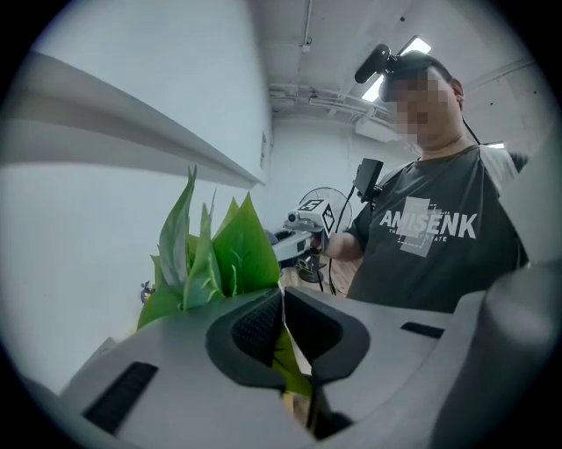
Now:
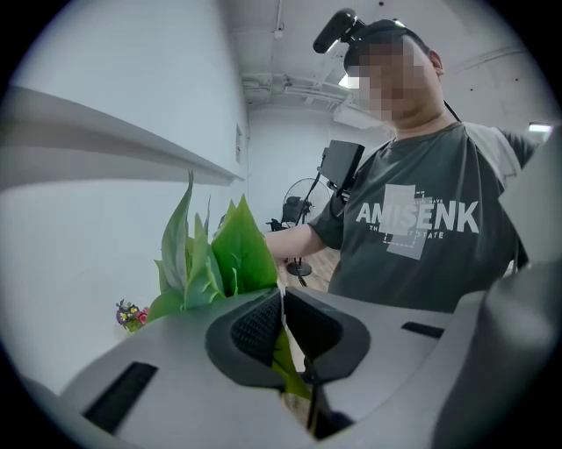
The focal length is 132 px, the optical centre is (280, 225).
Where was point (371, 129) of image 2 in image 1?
[393, 142]
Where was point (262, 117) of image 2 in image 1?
[285, 126]
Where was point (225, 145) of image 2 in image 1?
[251, 150]
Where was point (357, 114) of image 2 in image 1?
[379, 127]
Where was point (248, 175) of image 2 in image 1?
[269, 180]
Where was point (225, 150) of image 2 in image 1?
[251, 155]
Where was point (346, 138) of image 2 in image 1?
[367, 151]
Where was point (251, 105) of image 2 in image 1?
[276, 114]
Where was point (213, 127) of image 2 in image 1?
[243, 132]
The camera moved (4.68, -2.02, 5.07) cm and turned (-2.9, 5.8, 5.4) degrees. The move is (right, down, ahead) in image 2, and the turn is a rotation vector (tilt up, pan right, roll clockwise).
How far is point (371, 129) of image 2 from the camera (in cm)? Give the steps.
Match in image 1: (393, 142)
Lens distortion: too large to triangulate
Depth ≈ 253.9 cm
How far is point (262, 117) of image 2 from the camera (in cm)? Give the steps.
Match in image 1: (285, 126)
Lens distortion: too large to triangulate
Depth ≈ 241.3 cm
